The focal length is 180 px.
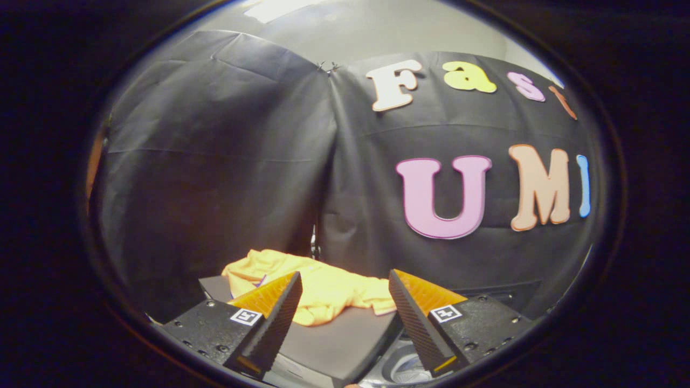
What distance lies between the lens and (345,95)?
27.28 inches

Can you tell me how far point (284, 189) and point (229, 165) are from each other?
0.219m

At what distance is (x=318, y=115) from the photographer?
27.08 inches

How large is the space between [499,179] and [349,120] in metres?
0.625

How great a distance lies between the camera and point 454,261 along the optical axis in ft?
1.537

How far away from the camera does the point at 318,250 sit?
74.1cm

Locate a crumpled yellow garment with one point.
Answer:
(323,288)

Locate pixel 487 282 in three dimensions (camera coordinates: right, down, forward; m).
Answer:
(0.460, 0.312, 0.393)

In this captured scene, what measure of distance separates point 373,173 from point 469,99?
499 millimetres

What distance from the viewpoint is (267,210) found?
1.801ft

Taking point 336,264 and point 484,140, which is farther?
point 336,264

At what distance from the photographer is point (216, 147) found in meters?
0.395

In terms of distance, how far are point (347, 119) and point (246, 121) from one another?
1.358 ft

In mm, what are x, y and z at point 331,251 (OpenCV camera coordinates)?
(-76, 247, 717)

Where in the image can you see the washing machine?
[401,366]

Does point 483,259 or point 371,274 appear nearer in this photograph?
point 483,259

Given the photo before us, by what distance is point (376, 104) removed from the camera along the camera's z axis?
0.609 m

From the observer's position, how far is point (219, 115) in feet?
1.235
